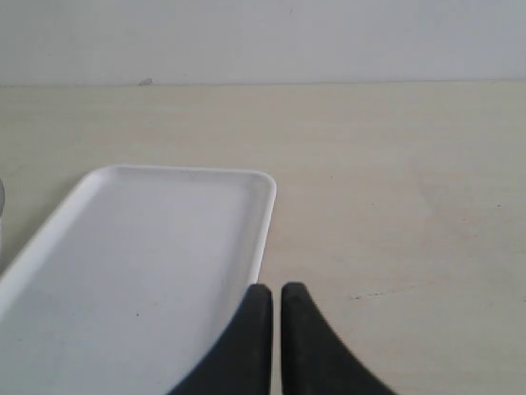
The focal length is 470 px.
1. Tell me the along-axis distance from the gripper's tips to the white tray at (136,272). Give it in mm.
Something like 236 mm.
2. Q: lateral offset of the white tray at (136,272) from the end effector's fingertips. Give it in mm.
About 114 mm to the left.
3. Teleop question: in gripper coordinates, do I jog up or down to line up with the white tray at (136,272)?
The gripper should go down.
